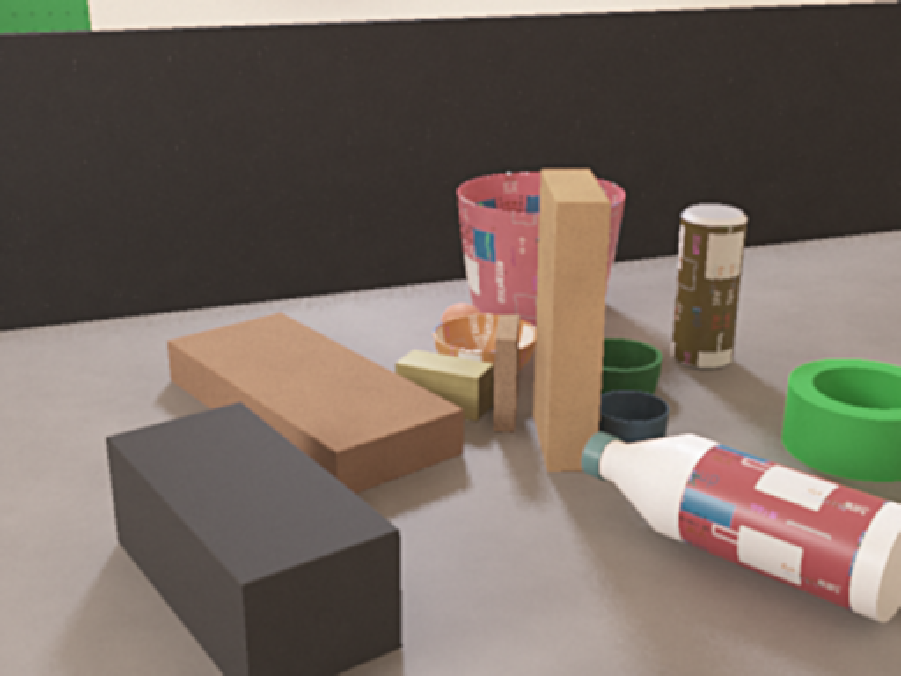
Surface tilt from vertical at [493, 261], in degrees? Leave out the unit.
8

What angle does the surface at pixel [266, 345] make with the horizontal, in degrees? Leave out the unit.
0

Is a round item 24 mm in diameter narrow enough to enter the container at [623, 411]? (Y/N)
Y.

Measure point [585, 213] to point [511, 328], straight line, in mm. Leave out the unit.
147

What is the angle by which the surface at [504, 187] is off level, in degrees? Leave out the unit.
85

